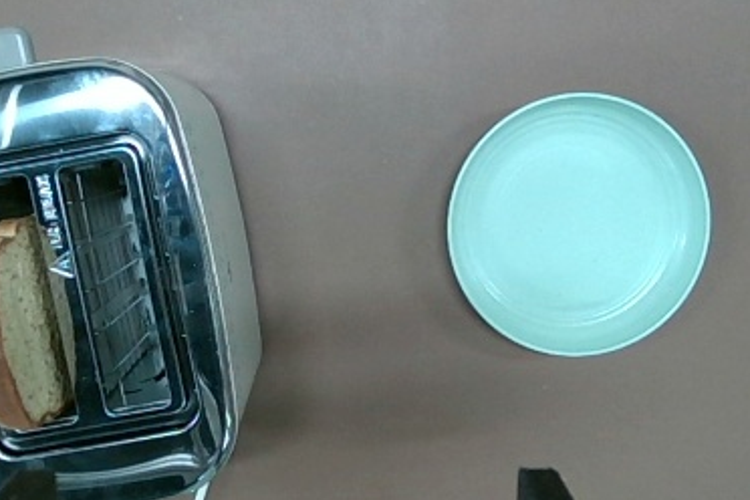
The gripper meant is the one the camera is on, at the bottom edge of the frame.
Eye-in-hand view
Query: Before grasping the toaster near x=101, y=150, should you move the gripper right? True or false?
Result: false
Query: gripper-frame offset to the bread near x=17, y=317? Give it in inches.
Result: 6.0 in to the left, then 0.9 in down, then 9.0 in forward
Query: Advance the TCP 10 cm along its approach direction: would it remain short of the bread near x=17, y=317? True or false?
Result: true
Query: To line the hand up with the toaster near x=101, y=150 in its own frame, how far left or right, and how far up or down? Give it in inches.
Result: 4.5 in to the left, then 2.4 in up
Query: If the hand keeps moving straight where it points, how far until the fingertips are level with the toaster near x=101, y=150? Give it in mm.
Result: 255 mm
